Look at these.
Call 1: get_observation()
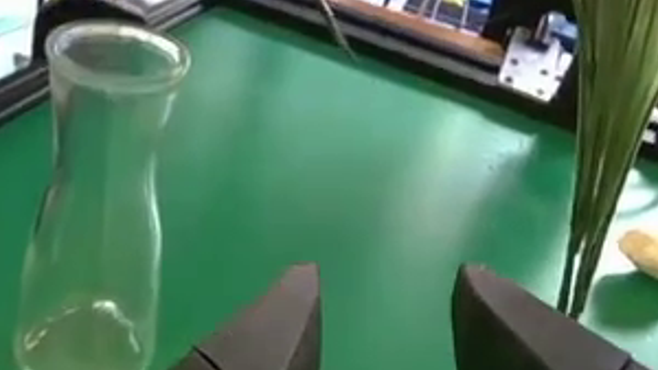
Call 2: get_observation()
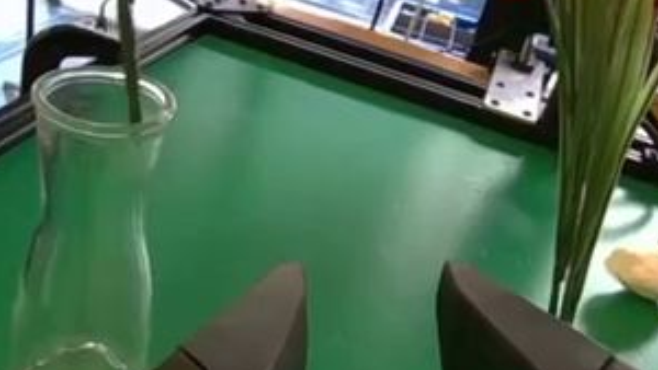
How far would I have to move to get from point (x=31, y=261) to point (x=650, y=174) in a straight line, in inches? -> 21.5 inches
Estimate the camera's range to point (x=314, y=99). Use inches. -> 24.5 inches
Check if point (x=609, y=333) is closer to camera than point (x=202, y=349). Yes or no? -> No
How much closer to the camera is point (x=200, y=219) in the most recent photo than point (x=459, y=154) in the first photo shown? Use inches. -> 4.6 inches
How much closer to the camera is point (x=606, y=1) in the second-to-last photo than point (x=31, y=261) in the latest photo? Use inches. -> 2.2 inches
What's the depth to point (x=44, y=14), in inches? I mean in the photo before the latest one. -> 20.8 inches
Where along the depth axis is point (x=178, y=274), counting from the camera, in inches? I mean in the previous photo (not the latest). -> 14.3 inches
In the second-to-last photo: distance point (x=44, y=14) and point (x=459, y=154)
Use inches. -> 13.1 inches
